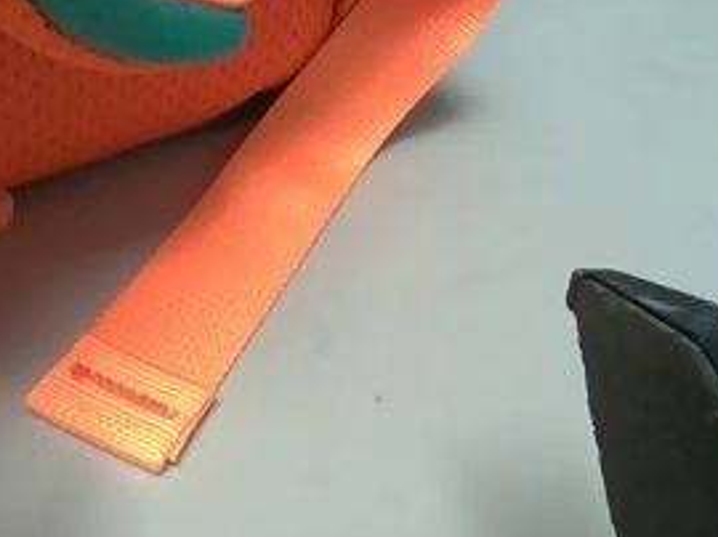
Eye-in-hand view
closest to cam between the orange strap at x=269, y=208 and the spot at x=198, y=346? The spot at x=198, y=346 is closer to the camera.
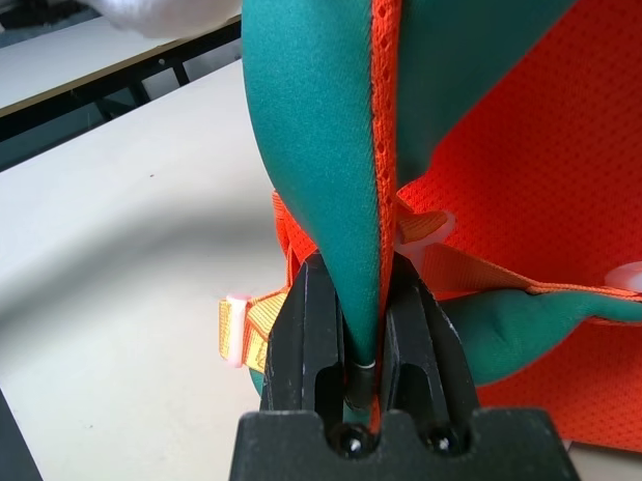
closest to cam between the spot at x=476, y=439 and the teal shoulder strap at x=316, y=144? The spot at x=476, y=439 is closer to the camera.
